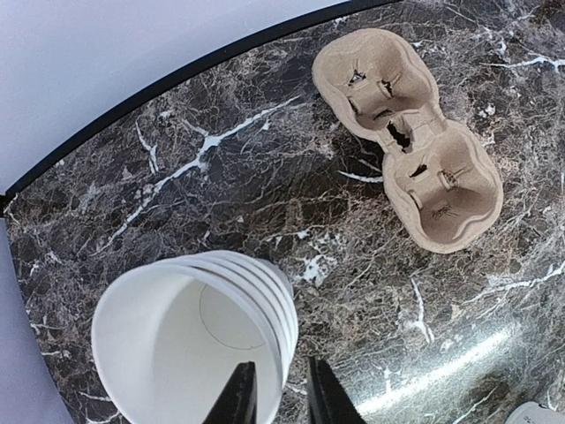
sideways offset of the brown moulded-pulp cup carrier seen at [380, 88] from fingertips: 103 millimeters right
gripper approach distance the brown moulded-pulp cup carrier seen at [380, 88]: 243 millimeters
